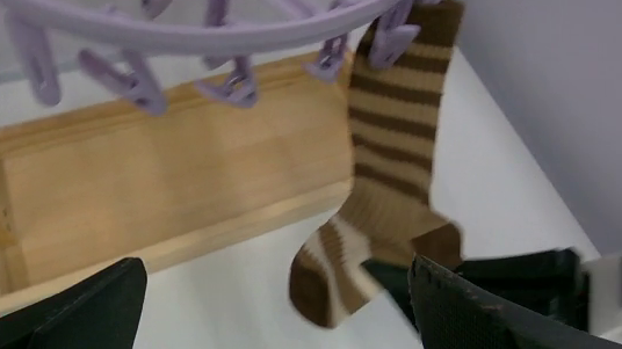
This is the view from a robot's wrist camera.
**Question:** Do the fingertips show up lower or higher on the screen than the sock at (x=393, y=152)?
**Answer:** lower

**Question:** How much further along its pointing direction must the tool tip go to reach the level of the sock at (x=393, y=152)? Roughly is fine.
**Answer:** around 16 centimeters

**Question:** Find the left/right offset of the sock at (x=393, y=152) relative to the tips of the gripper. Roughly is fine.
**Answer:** right: 8 centimeters

